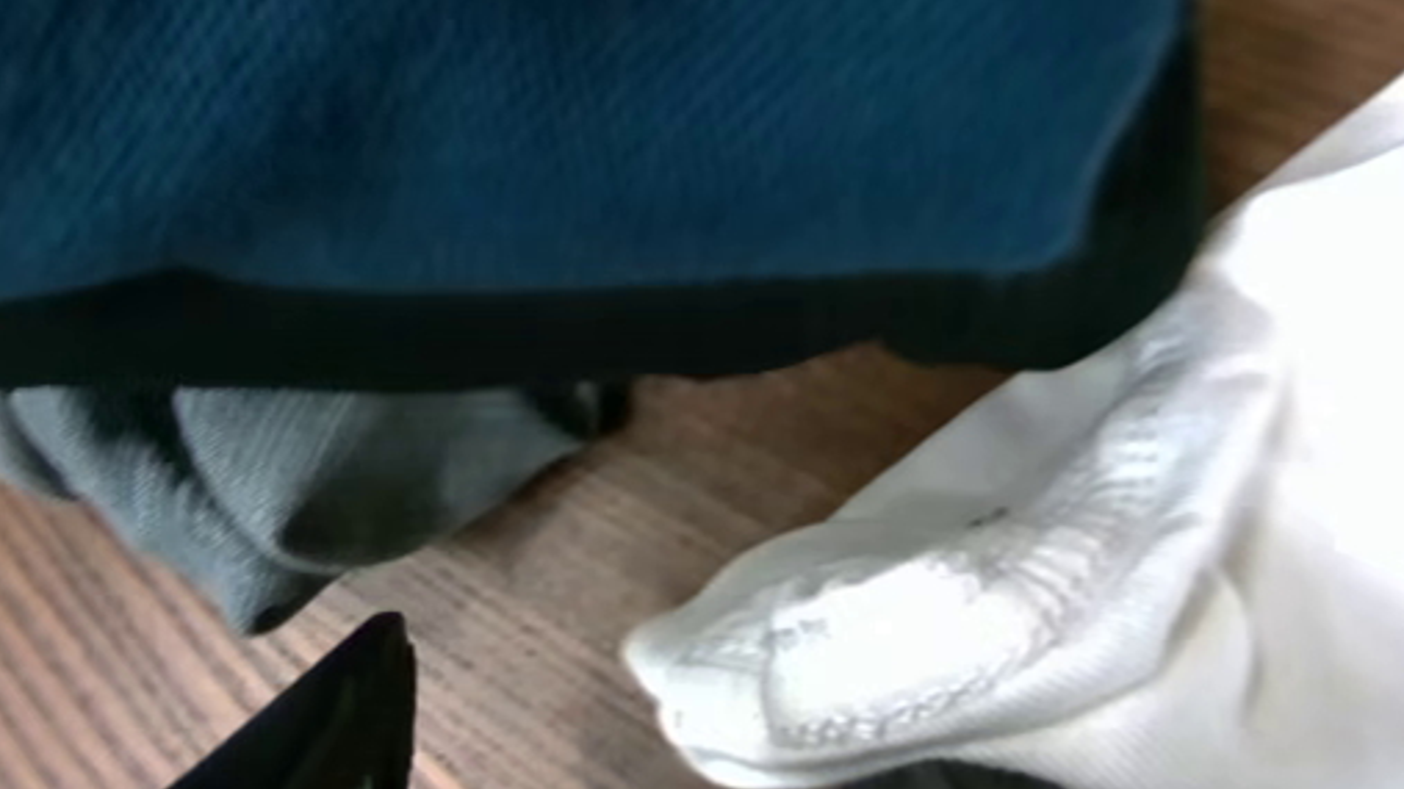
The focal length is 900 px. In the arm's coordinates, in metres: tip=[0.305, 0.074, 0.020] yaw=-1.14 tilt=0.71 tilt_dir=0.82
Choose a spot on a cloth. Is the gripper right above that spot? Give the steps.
Cloth: pixel (272, 488)
Where the gripper would land: (685, 630)
Error right in the picture ≈ -0.038 m
Error up in the picture ≈ 0.018 m
Picture right, in the arm's axes = (cos(yaw), sin(yaw)) = (cos(-1.14), sin(-1.14)) = (0.418, -0.909)
Picture up, in the arm's axes = (-sin(yaw), cos(yaw)) = (0.909, 0.418)
Move = error right * picture right + error up * picture up = -0.038 * (0.418, -0.909) + 0.018 * (0.909, 0.418) = (0.000, 0.042) m
New position = tip + move = (0.305, 0.074) + (0.000, 0.042) = (0.305, 0.116) m
Length of the move = sqrt(0.000^2 + 0.042^2) = 0.042 m
Lined up (within 0.02 m)? 0.042 >= 0.02, so no
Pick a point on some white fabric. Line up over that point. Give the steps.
White fabric: pixel (1153, 602)
Where the gripper would land: (685, 630)
Error right in the picture ≈ 0.053 m
Error up in the picture ≈ 0.007 m
Picture right, in the arm's axes = (cos(yaw), sin(yaw)) = (cos(-1.14), sin(-1.14)) = (0.418, -0.909)
Picture up, in the arm's axes = (-sin(yaw), cos(yaw)) = (0.909, 0.418)
Move = error right * picture right + error up * picture up = 0.053 * (0.418, -0.909) + 0.007 * (0.909, 0.418) = (0.029, -0.045) m
New position = tip + move = (0.305, 0.074) + (0.029, -0.045) = (0.334, 0.029) m
Length of the move = sqrt(0.029^2 + (-0.045)^2) = 0.054 m
Lined up before the move (within 0.02 m)? 0.054 >= 0.02, so no
